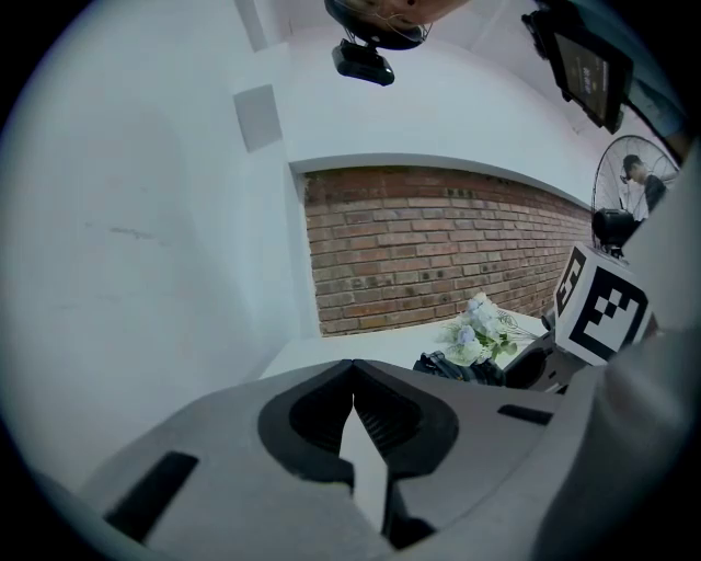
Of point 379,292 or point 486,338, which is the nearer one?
point 486,338

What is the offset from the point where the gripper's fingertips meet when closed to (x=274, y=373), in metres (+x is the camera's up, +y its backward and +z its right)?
(-0.159, -0.219, -0.181)

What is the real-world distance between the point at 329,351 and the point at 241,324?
10.08 inches

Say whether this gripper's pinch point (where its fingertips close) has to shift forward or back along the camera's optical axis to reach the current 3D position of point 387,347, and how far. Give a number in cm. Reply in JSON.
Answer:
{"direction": "forward", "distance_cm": 29.7}

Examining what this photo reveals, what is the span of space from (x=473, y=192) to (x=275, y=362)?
45.99 inches

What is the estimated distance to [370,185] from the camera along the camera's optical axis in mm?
704

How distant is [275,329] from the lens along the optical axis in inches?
19.93

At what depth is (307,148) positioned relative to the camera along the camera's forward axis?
1.748 ft

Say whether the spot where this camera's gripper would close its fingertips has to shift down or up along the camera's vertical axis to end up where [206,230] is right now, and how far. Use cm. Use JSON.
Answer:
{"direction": "up", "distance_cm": 17.1}

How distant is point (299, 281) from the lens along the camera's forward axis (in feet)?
1.891

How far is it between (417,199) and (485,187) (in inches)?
19.06

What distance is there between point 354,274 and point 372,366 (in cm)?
63.0

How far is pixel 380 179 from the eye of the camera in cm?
70.4

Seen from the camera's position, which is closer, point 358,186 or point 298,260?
point 298,260

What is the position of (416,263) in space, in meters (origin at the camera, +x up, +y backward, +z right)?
(0.078, -0.726, 0.305)

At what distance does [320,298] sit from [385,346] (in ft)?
1.279

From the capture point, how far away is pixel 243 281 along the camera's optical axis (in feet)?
1.481

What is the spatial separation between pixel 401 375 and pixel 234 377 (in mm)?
440

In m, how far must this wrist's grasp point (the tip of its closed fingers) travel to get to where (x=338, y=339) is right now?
0.413

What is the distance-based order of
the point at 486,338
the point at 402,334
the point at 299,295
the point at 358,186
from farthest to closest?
the point at 358,186 → the point at 299,295 → the point at 402,334 → the point at 486,338

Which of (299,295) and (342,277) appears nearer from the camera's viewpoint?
(299,295)

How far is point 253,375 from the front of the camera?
40.2cm

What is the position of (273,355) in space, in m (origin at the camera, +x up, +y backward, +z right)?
(-0.256, -0.503, -0.262)

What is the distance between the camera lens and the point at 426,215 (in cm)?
71.9

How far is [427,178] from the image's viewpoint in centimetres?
71.0

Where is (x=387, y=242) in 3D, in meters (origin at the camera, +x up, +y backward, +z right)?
(0.169, -0.718, 0.165)

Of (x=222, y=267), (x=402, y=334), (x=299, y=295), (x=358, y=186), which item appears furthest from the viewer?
(x=358, y=186)
